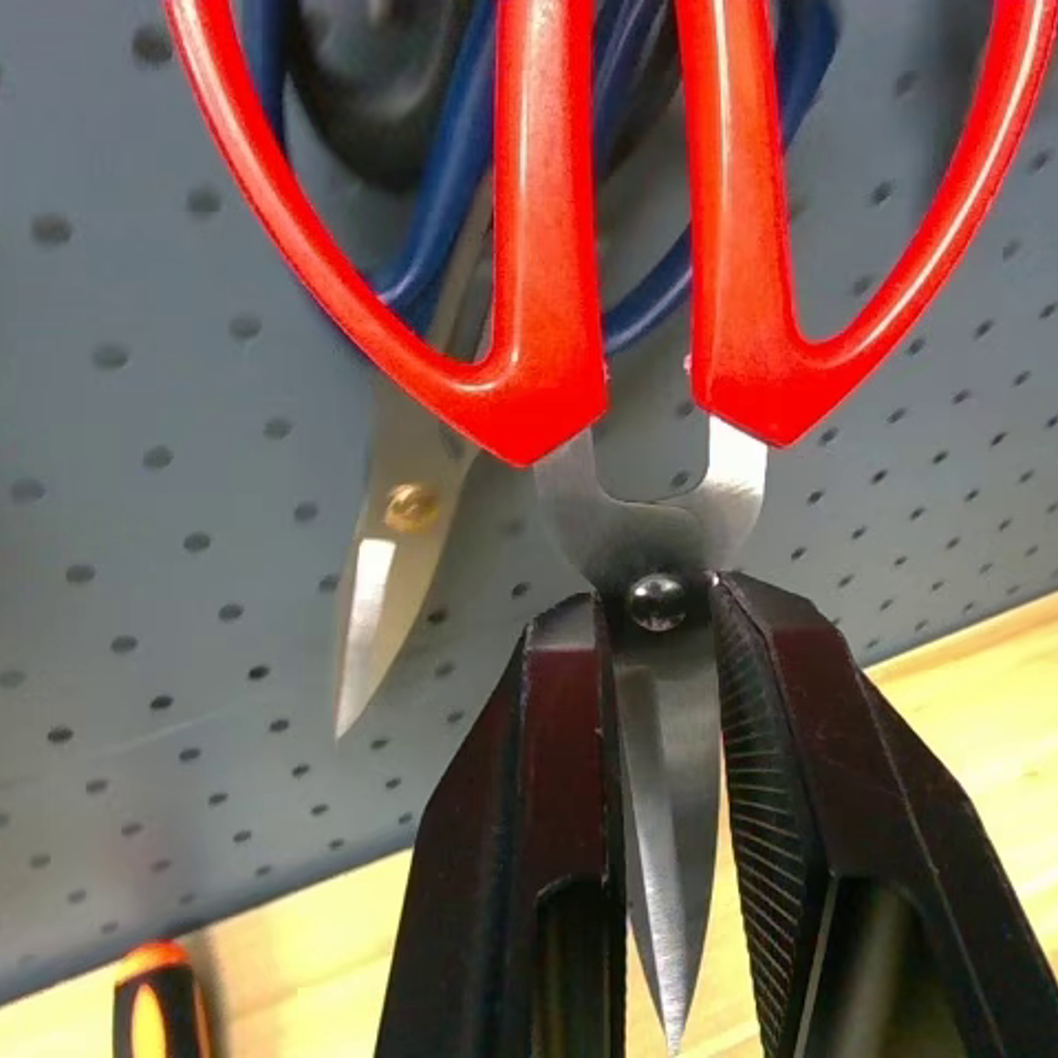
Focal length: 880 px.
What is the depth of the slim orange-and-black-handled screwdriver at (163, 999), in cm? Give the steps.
True size: about 2.4 cm
Edge pixels: (115, 999), (201, 999)
Size in the image = 201 - 115 = 86 px
Depth = focal length * true size / size in the image = 880 * 2.4 / 86 = 24.6 cm
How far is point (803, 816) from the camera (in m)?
0.07
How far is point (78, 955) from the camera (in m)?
0.28
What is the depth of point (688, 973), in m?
0.11
